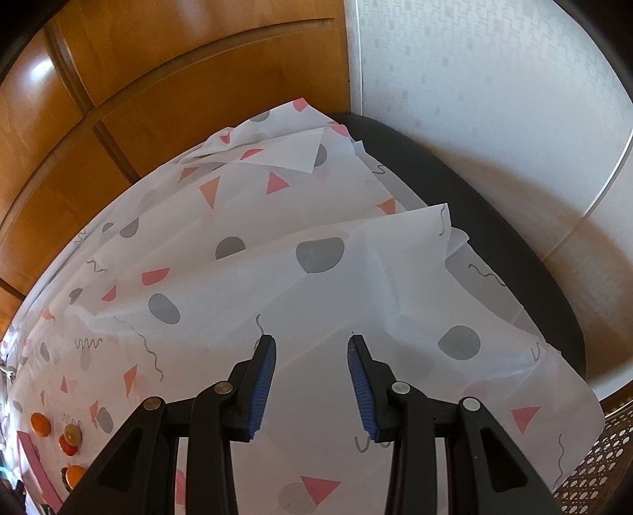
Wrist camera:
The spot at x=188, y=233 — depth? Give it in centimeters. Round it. It's 23 cm away.
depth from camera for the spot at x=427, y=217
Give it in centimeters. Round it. Maybe 16 cm.
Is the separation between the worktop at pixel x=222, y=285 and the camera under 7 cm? No.
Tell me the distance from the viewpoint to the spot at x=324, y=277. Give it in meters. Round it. Somewhere near 0.16 m.
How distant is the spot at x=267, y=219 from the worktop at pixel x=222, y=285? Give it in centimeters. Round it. Just about 9 cm.
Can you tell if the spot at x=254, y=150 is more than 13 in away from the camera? No.
